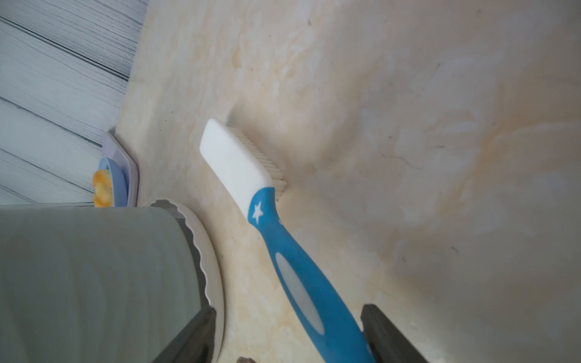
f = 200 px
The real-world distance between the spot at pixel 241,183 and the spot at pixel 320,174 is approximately 5 centimetres.
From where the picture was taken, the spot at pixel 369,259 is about 11 centimetres away.
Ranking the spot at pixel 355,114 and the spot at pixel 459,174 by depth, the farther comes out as the spot at pixel 355,114.
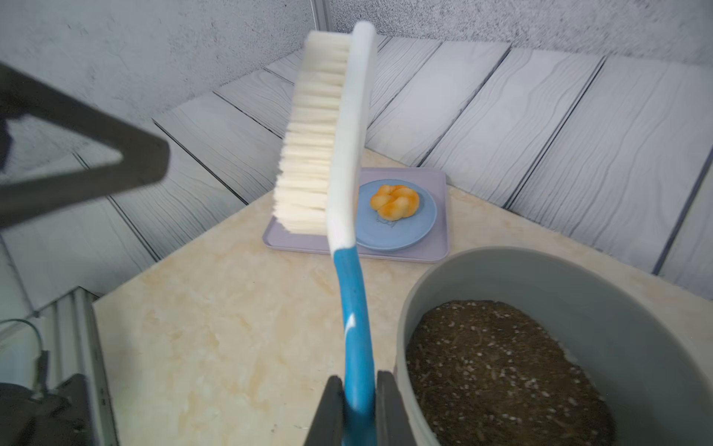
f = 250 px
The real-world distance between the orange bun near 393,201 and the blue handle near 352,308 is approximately 43 centimetres.
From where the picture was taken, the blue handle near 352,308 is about 8 centimetres away.
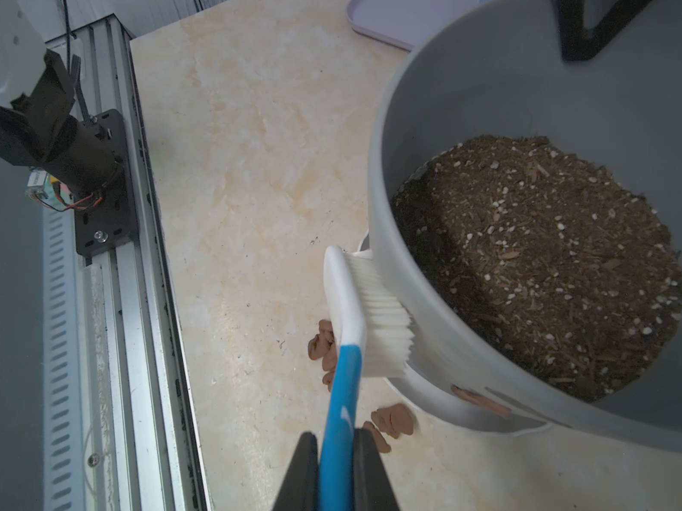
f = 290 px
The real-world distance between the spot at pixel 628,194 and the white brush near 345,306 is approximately 20 centimetres.
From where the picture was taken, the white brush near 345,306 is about 11 centimetres away.
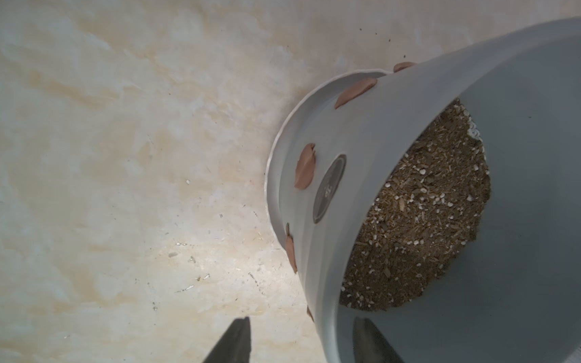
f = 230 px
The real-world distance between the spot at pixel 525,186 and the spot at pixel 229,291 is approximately 28 centimetres.
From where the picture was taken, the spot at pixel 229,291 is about 26 centimetres away.
